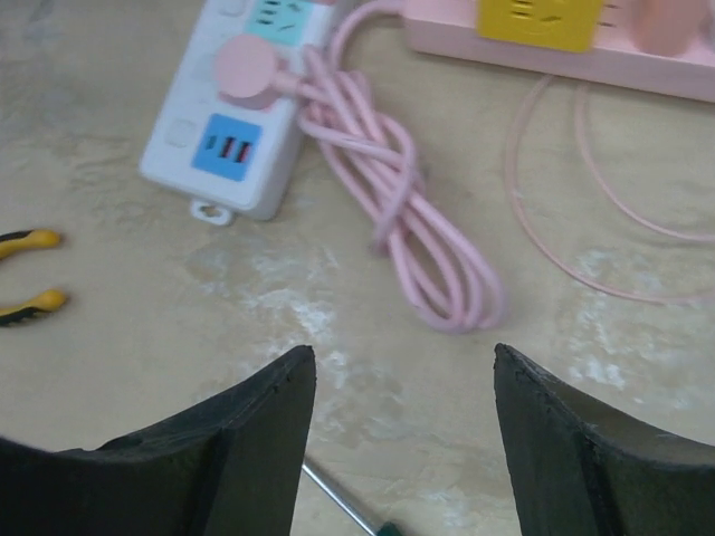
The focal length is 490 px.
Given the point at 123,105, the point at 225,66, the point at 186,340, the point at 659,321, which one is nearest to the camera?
the point at 659,321

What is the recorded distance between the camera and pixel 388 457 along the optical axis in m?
0.27

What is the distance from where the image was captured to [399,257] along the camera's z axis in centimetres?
24.0

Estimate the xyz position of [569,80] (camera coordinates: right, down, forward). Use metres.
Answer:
(0.124, -0.109, 0.272)

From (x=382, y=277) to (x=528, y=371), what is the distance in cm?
17.6

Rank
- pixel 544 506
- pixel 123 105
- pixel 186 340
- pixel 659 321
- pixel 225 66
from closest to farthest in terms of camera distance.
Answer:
pixel 544 506
pixel 659 321
pixel 225 66
pixel 186 340
pixel 123 105

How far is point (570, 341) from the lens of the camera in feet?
0.83

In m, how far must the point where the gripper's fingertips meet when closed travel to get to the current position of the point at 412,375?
0.13

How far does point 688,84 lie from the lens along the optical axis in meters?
0.23

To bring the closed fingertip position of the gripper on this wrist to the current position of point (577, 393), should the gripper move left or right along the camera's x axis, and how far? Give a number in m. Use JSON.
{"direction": "right", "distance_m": 0.032}

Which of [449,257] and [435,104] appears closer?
[449,257]

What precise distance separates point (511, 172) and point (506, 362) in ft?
0.57

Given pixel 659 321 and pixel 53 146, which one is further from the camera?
pixel 53 146

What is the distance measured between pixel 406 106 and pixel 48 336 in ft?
0.89

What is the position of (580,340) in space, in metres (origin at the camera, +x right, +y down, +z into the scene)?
(0.122, 0.039, 0.252)

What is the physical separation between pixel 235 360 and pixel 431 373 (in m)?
0.12

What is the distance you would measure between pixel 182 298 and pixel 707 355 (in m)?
0.30

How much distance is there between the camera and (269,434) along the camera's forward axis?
0.10 metres

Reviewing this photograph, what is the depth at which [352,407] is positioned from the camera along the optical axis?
27.7 centimetres

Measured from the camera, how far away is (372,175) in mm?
248

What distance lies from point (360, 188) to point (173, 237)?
12.9 centimetres

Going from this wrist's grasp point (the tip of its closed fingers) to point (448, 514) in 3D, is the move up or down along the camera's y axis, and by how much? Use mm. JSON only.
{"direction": "down", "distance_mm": 106}

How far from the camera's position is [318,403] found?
0.28m

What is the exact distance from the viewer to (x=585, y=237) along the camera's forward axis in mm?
259

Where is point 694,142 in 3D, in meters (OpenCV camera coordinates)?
(0.188, -0.070, 0.251)

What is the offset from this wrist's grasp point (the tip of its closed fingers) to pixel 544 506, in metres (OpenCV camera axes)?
(0.022, 0.018, -0.058)

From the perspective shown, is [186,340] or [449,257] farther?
[186,340]
